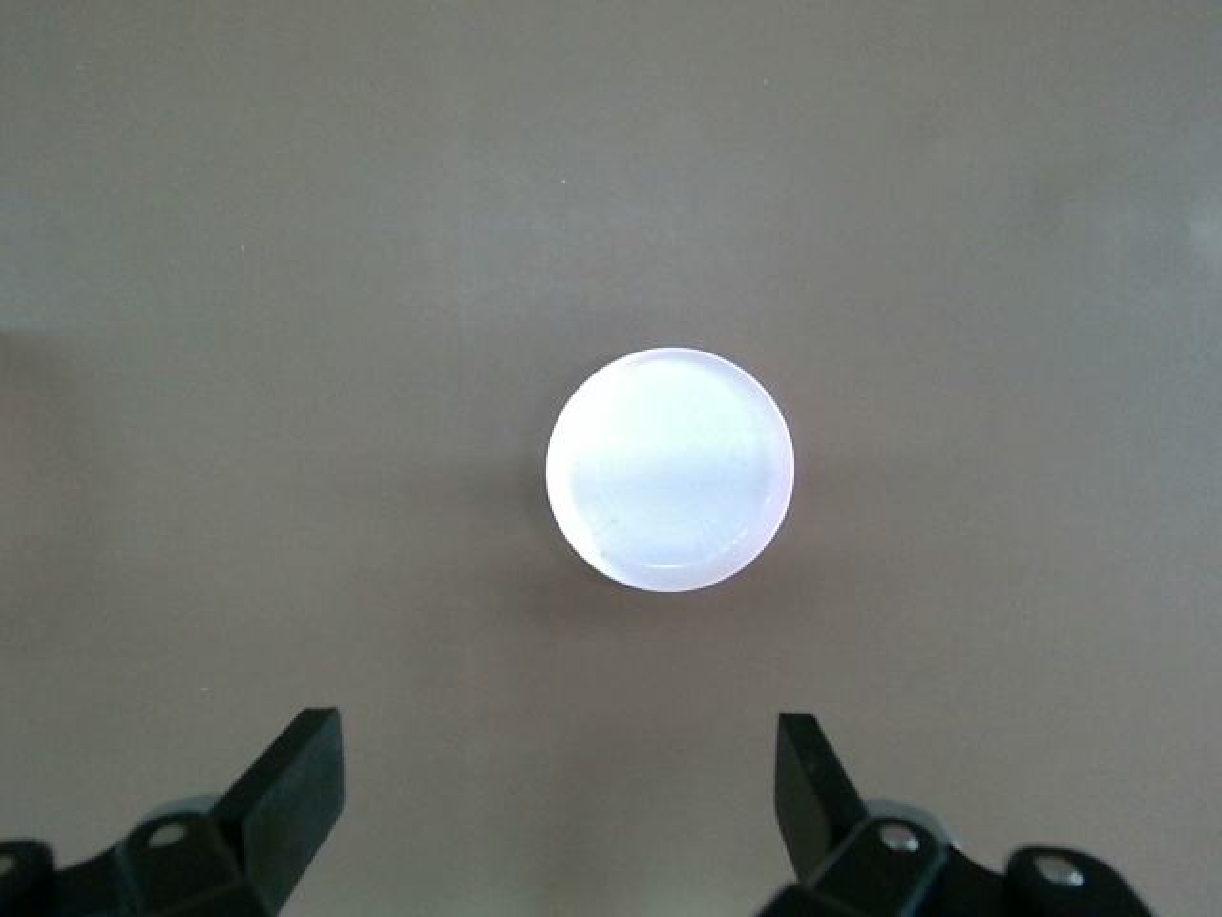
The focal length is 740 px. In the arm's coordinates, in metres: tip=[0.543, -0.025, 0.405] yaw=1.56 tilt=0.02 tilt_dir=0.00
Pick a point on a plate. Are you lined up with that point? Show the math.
Plate: pixel (673, 447)
Spot straight below the gripper: (596, 470)
Offset right in the picture ≈ 0.059 m
Offset up in the picture ≈ 0.016 m
Picture right, in the arm's axes = (cos(yaw), sin(yaw)) = (cos(1.56), sin(1.56)) = (0.011, 1.000)
Picture up, in the arm's axes = (-sin(yaw), cos(yaw)) = (-1.000, 0.011)
Move = offset right × picture right + offset up × picture up = 0.059 × (0.011, 1.000) + 0.016 × (-1.000, 0.011) = (-0.015, 0.059) m
New position = tip + move = (0.543, -0.025) + (-0.015, 0.059) = (0.528, 0.034) m
Length of the move = √((-0.015)² + 0.059²) = 0.061 m
Lined up (within 0.02 m)? 0.061 ≥ 0.02, so no
